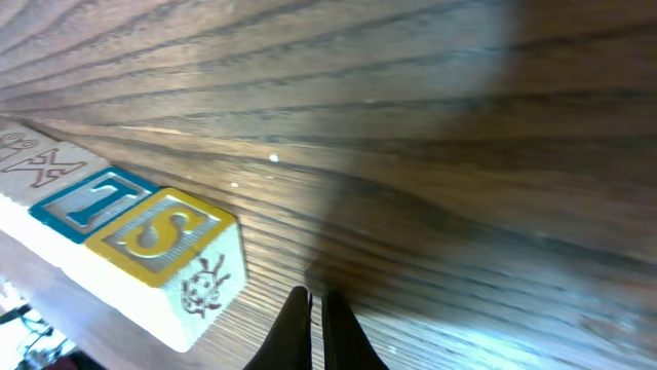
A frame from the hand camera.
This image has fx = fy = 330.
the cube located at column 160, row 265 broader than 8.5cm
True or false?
False

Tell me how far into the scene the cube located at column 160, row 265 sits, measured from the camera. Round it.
0.09m

